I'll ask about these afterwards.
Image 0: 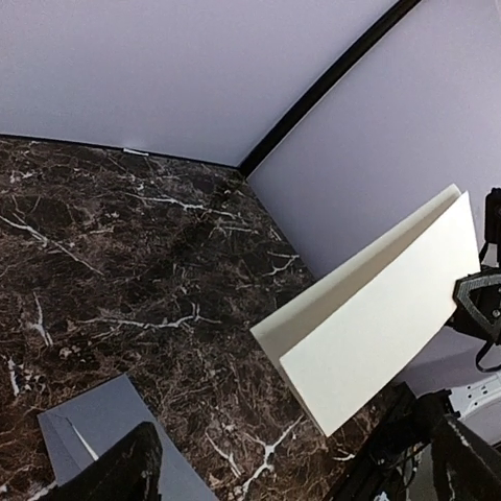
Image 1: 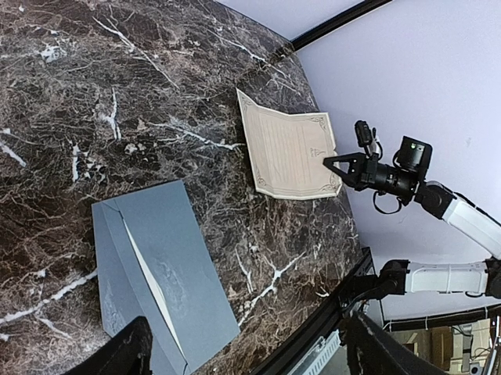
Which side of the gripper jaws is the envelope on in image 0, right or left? right
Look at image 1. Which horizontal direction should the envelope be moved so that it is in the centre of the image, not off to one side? right
